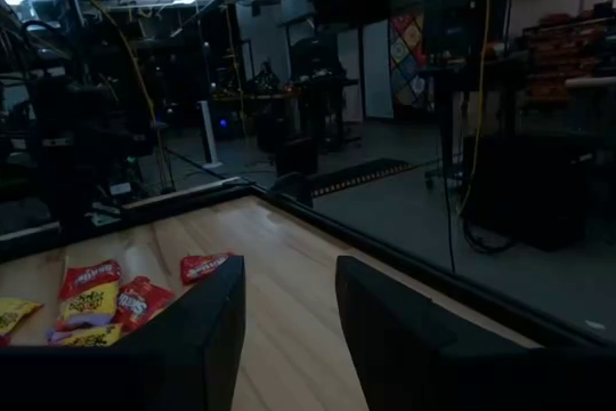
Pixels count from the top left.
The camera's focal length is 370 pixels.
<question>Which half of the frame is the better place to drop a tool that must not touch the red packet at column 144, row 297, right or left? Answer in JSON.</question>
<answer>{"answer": "right"}</answer>
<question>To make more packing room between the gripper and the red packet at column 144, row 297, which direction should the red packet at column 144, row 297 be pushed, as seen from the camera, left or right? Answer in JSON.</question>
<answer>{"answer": "left"}</answer>
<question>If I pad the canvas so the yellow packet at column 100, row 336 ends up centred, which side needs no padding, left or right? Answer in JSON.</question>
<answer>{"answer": "right"}</answer>
